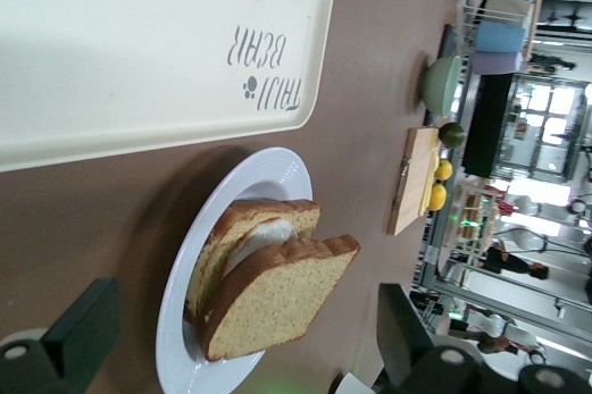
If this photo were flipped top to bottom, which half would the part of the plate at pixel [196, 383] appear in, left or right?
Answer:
left
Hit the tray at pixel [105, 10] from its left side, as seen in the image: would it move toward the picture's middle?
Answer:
yes
